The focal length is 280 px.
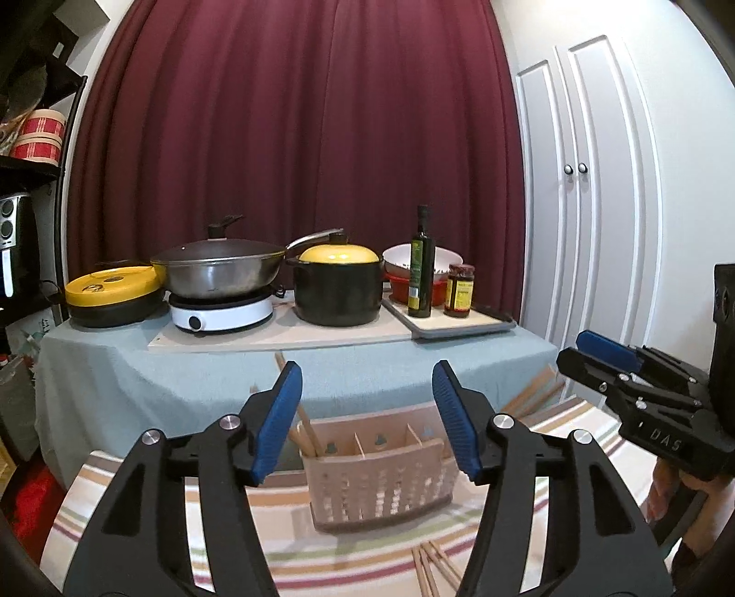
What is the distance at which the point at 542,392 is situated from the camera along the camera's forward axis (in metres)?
0.23

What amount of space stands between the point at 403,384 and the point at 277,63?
3.598 feet

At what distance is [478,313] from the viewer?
72.2 centimetres

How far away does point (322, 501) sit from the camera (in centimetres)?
23.7

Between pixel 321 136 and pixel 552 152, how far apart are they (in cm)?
87.6

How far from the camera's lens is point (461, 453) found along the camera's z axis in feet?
0.26

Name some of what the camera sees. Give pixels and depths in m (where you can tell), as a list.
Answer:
- bottle [421, 267]: 0.642 m
- striped cloth [86, 490]
- yellow-lidded pot [338, 290]: 0.609 m
- pink slotted caddy [381, 482]: 0.242 m
- jar [460, 292]: 0.660 m
- blue-covered table [368, 372]: 0.512 m

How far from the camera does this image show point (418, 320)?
0.66 meters

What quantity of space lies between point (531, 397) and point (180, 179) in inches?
42.31

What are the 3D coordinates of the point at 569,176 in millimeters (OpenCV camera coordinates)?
(740, -442, 774)

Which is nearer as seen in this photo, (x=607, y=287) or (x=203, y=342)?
(x=203, y=342)

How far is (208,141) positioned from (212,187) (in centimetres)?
17.2

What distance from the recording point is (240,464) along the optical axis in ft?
0.20

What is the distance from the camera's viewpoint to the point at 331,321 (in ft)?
2.06

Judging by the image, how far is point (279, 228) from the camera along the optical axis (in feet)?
3.10

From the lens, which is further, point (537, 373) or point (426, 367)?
point (537, 373)

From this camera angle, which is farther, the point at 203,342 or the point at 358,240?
the point at 358,240

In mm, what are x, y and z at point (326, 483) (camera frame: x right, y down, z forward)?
(-40, 182, 229)
